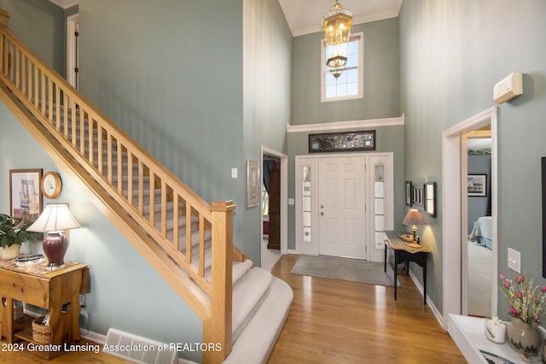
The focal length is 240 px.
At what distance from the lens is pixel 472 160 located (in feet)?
22.6

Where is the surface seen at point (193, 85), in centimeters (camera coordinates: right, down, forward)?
(-119, -144, 362)

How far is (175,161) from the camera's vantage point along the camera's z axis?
3.69 m

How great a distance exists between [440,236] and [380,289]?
4.41ft

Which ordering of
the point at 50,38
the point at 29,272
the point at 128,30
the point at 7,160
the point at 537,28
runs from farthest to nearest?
the point at 50,38 → the point at 128,30 → the point at 7,160 → the point at 29,272 → the point at 537,28

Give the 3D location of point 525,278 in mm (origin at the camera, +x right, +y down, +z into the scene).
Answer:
(1476, 562, 1419)

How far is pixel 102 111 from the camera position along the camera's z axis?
416cm

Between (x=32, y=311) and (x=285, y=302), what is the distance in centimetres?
289

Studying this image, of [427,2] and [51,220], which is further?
[427,2]

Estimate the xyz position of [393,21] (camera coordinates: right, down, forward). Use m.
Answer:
(2.57, -3.41, 5.17)

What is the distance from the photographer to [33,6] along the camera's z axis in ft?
14.7

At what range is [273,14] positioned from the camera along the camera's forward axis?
448 centimetres

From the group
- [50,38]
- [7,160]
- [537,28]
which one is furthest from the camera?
[50,38]

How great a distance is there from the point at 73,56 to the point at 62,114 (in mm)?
2246

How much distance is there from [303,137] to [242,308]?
152 inches

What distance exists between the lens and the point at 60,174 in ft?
8.32

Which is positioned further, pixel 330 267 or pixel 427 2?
pixel 330 267

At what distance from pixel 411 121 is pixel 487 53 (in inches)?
94.8

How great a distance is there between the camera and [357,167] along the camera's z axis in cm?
504

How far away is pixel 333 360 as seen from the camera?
87.3 inches

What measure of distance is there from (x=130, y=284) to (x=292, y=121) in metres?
4.62

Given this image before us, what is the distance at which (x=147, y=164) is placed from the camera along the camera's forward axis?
224cm

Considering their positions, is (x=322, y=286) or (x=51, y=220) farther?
(x=322, y=286)
